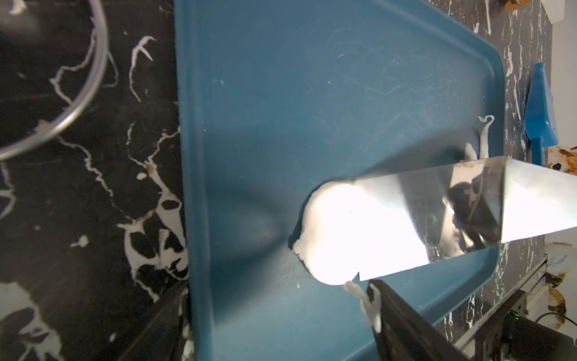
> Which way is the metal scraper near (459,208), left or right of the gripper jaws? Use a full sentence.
With the gripper as reference, the metal scraper near (459,208) sits to the right.
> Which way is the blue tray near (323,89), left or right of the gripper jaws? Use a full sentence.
With the gripper as reference, the blue tray near (323,89) sits to the right.
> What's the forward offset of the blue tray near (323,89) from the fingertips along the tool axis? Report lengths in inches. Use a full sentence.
The forward distance from the fingertips along the gripper's pointing direction to the blue tray near (323,89) is 2.9 in.
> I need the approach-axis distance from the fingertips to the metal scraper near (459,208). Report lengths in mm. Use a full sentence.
For the fingertips to be even with the metal scraper near (459,208), the arm must advance 64 mm.
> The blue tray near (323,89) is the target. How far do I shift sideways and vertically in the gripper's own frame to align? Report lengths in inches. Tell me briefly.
Shift 1.0 in right and 3.0 in up.
